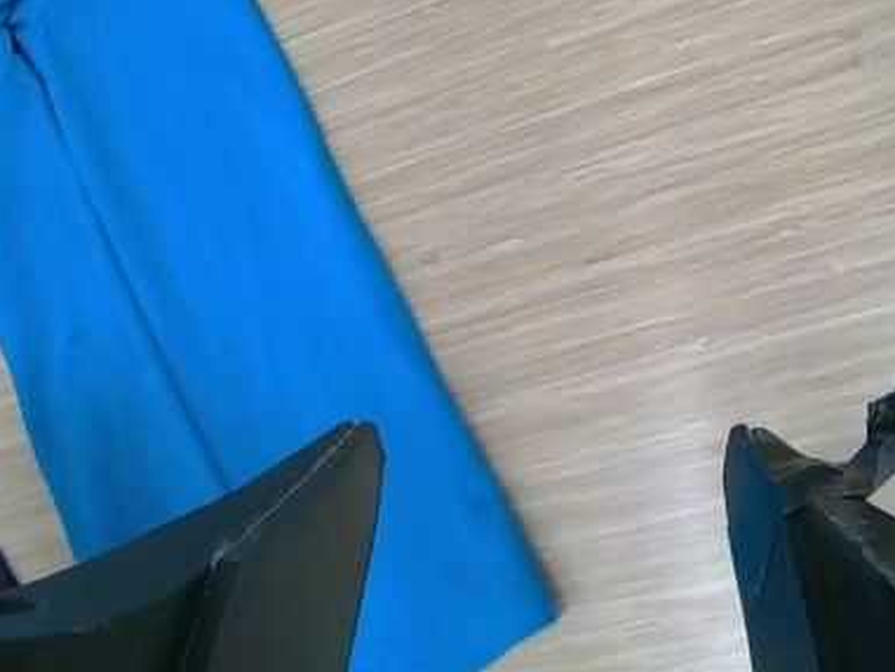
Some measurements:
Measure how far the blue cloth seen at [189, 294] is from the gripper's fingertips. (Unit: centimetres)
Approx. 37.9 cm
